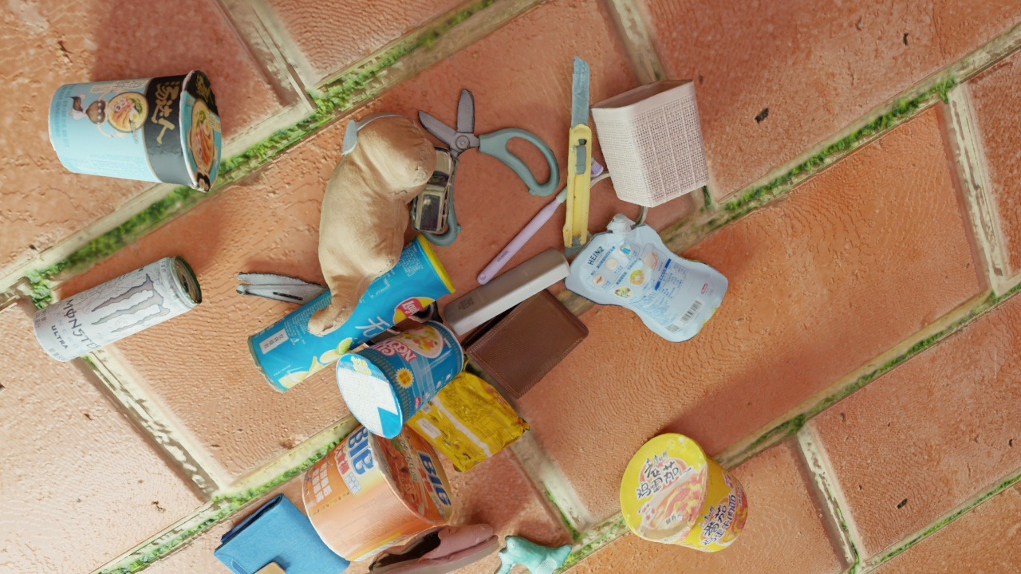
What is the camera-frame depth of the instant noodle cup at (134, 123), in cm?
66.5
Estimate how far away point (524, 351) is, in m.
0.847
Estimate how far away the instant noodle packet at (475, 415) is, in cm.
86.2
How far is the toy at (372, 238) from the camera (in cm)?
71.9
